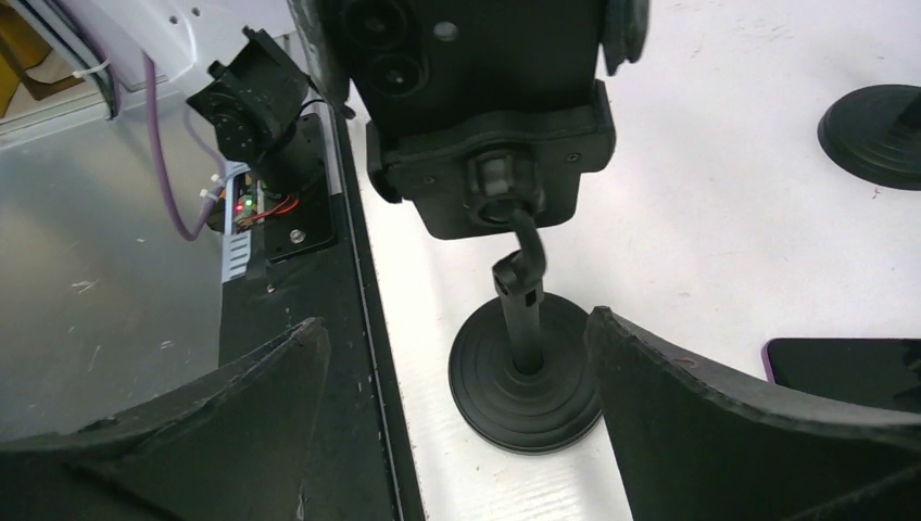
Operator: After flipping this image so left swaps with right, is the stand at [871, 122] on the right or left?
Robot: left
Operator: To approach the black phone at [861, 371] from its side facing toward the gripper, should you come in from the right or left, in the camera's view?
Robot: left
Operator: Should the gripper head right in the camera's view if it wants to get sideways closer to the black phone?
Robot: yes
